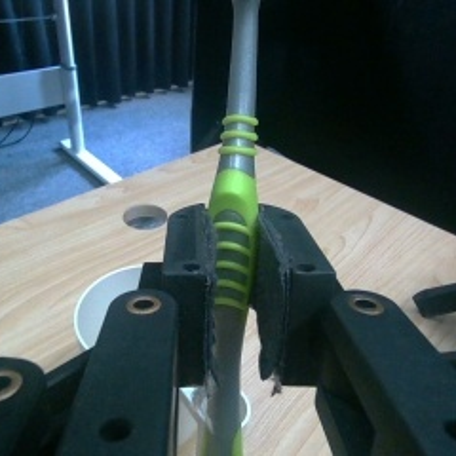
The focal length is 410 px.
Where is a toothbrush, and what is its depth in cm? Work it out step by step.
Position in the image: (232, 257)
Opposite edges: (213, 227), (258, 228)
Size in the image = √((258 - 213)² + (228 - 227)²) = 45 px
Physical size ≈ 1.1 cm
Distance = focal length × physical size / size in the image = 410 × 1.1 / 45 = 10.0 cm
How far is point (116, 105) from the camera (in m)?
2.177
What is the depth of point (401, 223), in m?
0.483
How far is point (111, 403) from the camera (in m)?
0.052
